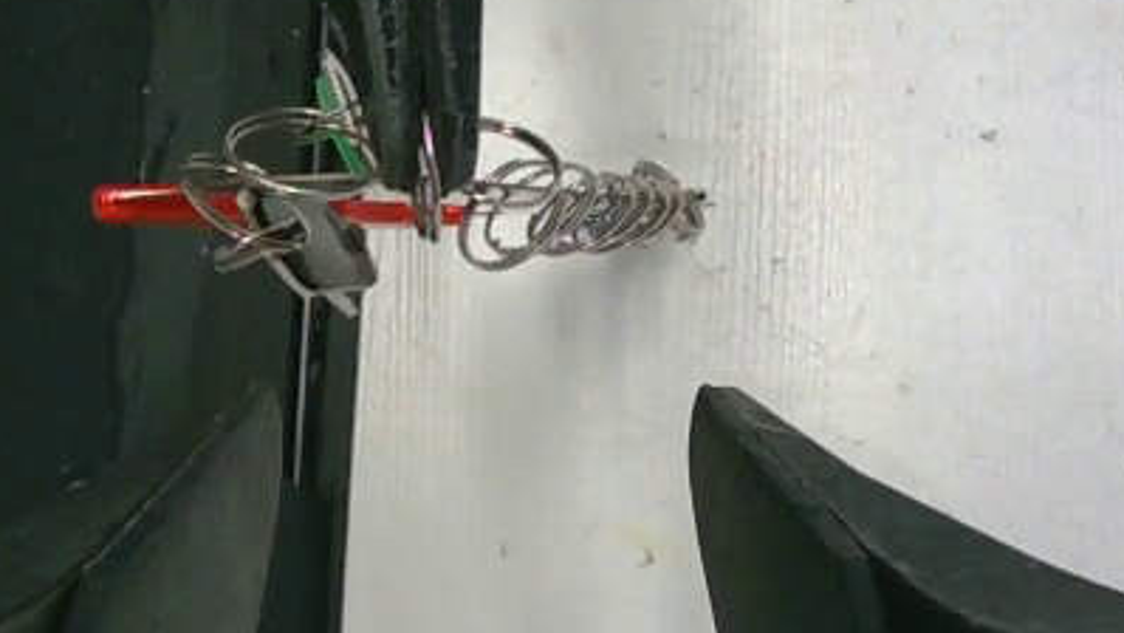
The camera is 40 centimetres above the table.
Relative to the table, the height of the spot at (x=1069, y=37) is 0 centimetres.
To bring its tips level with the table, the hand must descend 25 centimetres.
